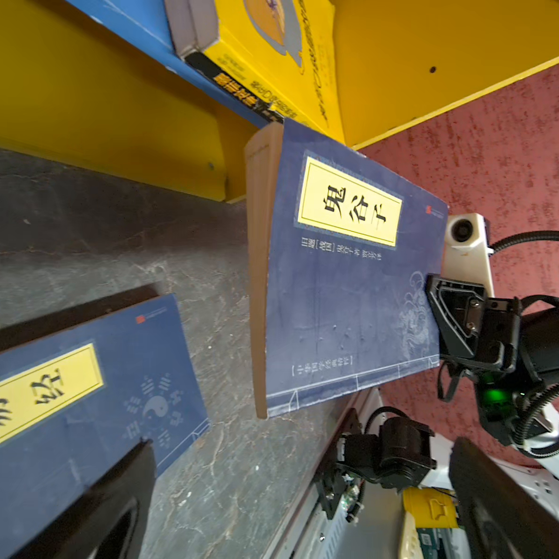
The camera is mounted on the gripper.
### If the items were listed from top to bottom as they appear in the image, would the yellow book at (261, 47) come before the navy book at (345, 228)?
Yes

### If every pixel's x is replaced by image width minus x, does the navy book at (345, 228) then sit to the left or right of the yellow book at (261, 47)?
Left

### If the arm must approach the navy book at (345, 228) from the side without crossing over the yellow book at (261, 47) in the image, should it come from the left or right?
Right

